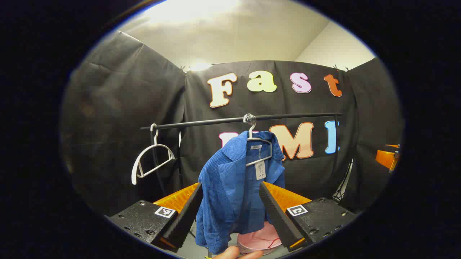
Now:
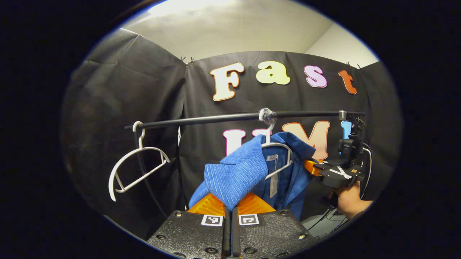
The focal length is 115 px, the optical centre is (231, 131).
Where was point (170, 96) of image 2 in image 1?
[172, 103]
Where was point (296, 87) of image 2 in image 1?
[282, 93]
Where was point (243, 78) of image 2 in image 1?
[236, 87]
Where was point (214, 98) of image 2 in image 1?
[211, 105]
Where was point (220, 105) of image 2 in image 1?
[216, 111]
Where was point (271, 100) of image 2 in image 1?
[259, 105]
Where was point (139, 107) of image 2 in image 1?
[146, 112]
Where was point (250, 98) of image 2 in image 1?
[241, 104]
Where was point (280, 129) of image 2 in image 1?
[267, 130]
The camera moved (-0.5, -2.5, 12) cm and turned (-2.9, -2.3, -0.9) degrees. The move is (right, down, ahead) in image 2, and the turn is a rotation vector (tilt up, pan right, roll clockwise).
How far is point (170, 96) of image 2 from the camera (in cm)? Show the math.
Same point in image 1: (172, 103)
Lens distortion: too large to triangulate
Depth by eye ~ 67.1 cm
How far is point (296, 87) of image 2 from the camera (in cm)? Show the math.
Same point in image 1: (282, 93)
Lens distortion: too large to triangulate
Depth by eye ~ 64.5 cm
